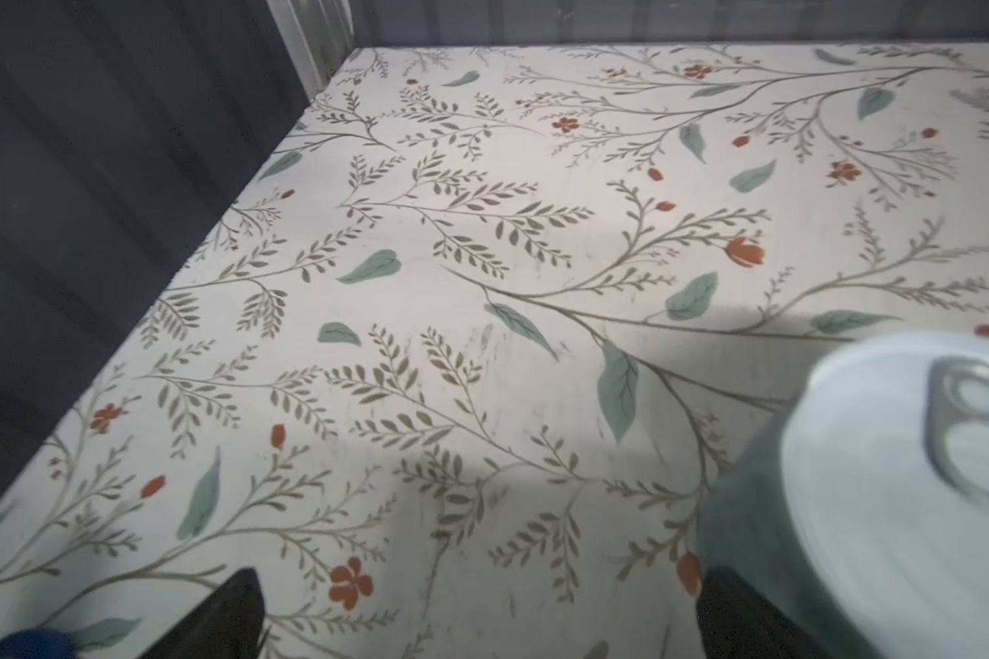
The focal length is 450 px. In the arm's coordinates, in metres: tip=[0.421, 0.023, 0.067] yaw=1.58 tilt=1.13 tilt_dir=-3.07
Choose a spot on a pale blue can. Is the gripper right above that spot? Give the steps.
Pale blue can: at (944, 525)
Going straight down, the gripper lands at: (499, 628)
Offset right in the image: about 0.089 m
Offset up in the image: about 0.006 m
Image right, in the arm's axes = (cos(yaw), sin(yaw)) = (cos(1.58), sin(1.58)) = (-0.009, 1.000)
Image up, in the arm's axes = (-sin(yaw), cos(yaw)) = (-1.000, -0.009)
Move = offset right * image right + offset up * image up = 0.089 * (-0.009, 1.000) + 0.006 * (-1.000, -0.009) = (-0.007, 0.089) m
Target = tip + move = (0.421, 0.023) + (-0.007, 0.089) = (0.414, 0.112) m
Distance to move = sqrt((-0.007)^2 + 0.089^2) = 0.089 m
Lined up (within 0.02 m)? 0.089 >= 0.02, so no
